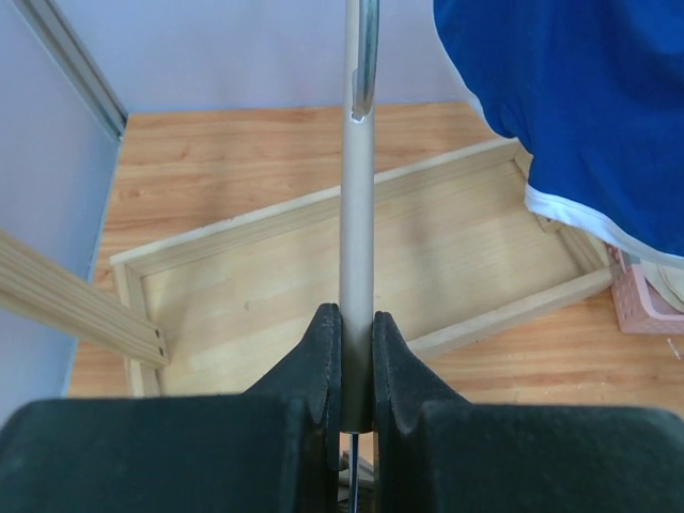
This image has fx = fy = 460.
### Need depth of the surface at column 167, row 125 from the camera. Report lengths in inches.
28.3 in

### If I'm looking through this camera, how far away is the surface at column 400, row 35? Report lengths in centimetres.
61.6 cm

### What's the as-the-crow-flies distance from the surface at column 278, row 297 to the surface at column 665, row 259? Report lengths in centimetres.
41.4 cm

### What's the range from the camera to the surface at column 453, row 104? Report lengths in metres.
0.716 m

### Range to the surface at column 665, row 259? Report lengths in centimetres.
28.9 cm

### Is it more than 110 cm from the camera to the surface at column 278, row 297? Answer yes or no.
no

